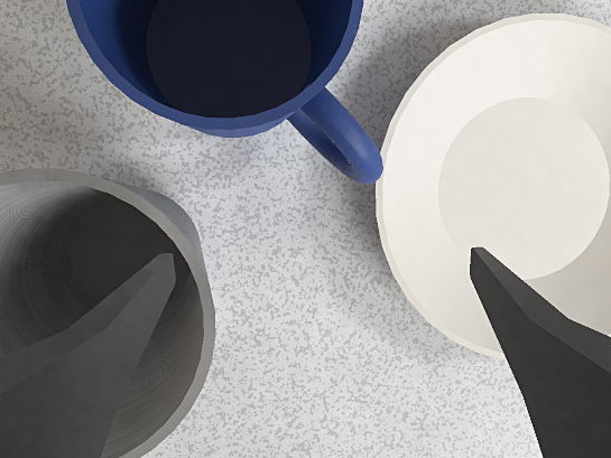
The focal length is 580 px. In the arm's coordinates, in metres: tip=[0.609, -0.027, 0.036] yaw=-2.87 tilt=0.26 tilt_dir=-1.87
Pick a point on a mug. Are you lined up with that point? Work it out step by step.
Mug: pixel (228, 35)
Going straight down, the gripper lands at: (286, 209)
Gap right in the image ≈ -0.023 m
Gap up in the image ≈ 0.076 m
Image right, in the arm's axes = (cos(yaw), sin(yaw)) = (cos(-2.87), sin(-2.87)) = (-0.963, -0.268)
Image up, in the arm's axes = (-sin(yaw), cos(yaw)) = (0.268, -0.963)
Move = gap right × image right + gap up × image up = -0.023 × (-0.963, -0.268) + 0.076 × (0.268, -0.963) = (0.043, -0.067) m
Target = tip + move = (0.609, -0.027) + (0.043, -0.067) = (0.652, -0.094) m
Distance to move = √(0.043² + (-0.067)²) = 0.080 m
Lined up (within 0.02 m)? 0.080 ≥ 0.02, so no
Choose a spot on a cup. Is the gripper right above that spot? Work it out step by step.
Cup: pixel (35, 283)
Going straight down, the gripper lands at: (286, 209)
Gap right in the image ≈ -0.095 m
Gap up in the image ≈ -0.021 m
Image right, in the arm's axes = (cos(yaw), sin(yaw)) = (cos(-2.87), sin(-2.87)) = (-0.963, -0.268)
Image up, in the arm's axes = (-sin(yaw), cos(yaw)) = (0.268, -0.963)
Move = gap right × image right + gap up × image up = -0.095 × (-0.963, -0.268) + (-0.021) × (0.268, -0.963) = (0.086, 0.046) m
Target = tip + move = (0.609, -0.027) + (0.086, 0.046) = (0.695, 0.019) m
Distance to move = √(0.086² + 0.046²) = 0.098 m
Lined up (within 0.02 m)? 0.098 ≥ 0.02, so no
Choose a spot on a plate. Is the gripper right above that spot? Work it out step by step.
Plate: pixel (539, 175)
Going straight down, the gripper lands at: (286, 209)
Gap right in the image ≈ 0.121 m
Gap up in the image ≈ 0.014 m
Image right, in the arm's axes = (cos(yaw), sin(yaw)) = (cos(-2.87), sin(-2.87)) = (-0.963, -0.268)
Image up, in the arm's axes = (-sin(yaw), cos(yaw)) = (0.268, -0.963)
Move = gap right × image right + gap up × image up = 0.121 × (-0.963, -0.268) + 0.014 × (0.268, -0.963) = (-0.113, -0.046) m
Target = tip + move = (0.609, -0.027) + (-0.113, -0.046) = (0.496, -0.073) m
Distance to move = √((-0.113)² + (-0.046)²) = 0.122 m
Lined up (within 0.02 m)? 0.122 ≥ 0.02, so no
